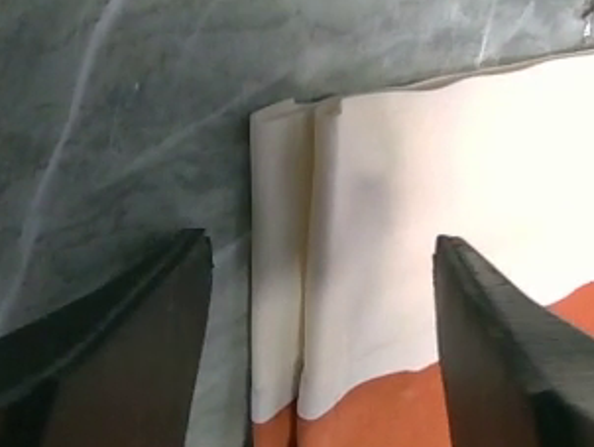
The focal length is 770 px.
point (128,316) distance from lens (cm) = 10
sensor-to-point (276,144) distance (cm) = 15
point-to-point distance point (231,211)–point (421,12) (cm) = 6
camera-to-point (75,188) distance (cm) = 14
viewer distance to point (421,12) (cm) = 16
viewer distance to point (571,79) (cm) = 19
